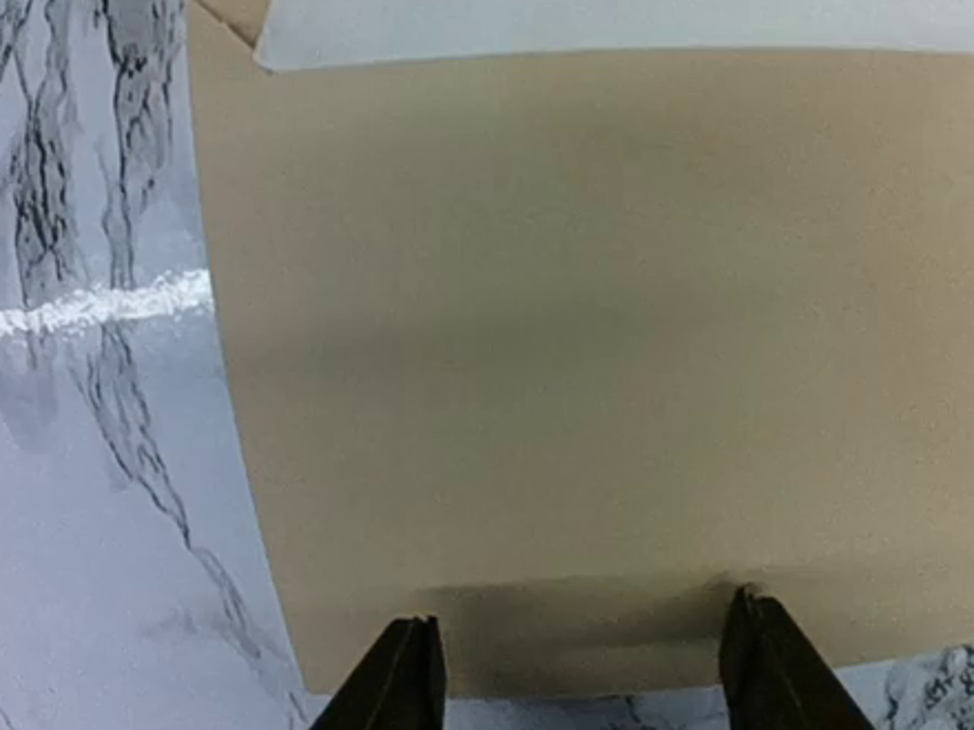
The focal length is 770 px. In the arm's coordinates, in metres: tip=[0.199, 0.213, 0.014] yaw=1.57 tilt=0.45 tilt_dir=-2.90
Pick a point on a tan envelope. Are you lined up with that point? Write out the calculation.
Tan envelope: at (899, 339)
Spot straight below the gripper: (576, 637)
Gap right in the image ≈ 0.043 m
Gap up in the image ≈ 0.042 m
Image right, in the arm's axes = (cos(yaw), sin(yaw)) = (cos(1.57), sin(1.57)) = (0.001, 1.000)
Image up, in the arm's axes = (-sin(yaw), cos(yaw)) = (-1.000, 0.001)
Move = gap right × image right + gap up × image up = 0.043 × (0.001, 1.000) + 0.042 × (-1.000, 0.001) = (-0.042, 0.043) m
Target = tip + move = (0.199, 0.213) + (-0.042, 0.043) = (0.157, 0.256) m
Length of the move = √((-0.042)² + 0.043²) = 0.060 m
Lined up (within 0.02 m)? 0.060 ≥ 0.02, so no
